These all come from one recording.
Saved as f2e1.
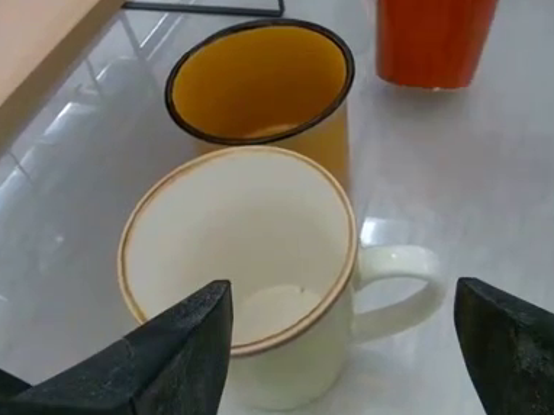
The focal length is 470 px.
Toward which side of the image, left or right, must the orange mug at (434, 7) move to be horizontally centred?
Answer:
Left
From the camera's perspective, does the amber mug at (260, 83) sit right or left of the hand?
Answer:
Left
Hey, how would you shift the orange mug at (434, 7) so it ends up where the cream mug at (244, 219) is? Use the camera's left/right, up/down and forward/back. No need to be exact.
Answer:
4 inches to the left; 5 inches down; 4 inches back
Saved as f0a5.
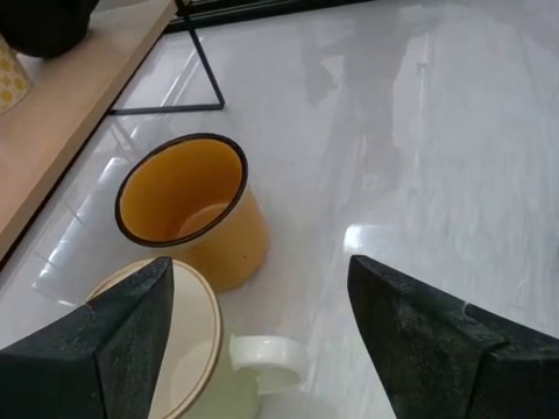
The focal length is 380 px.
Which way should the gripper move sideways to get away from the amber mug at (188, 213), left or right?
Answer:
Right
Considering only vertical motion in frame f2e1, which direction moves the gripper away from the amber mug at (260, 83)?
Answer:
Down
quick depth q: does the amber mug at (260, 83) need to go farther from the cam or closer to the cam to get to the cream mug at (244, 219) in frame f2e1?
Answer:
Closer
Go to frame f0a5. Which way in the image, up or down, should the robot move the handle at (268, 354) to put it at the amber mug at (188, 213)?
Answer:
Up
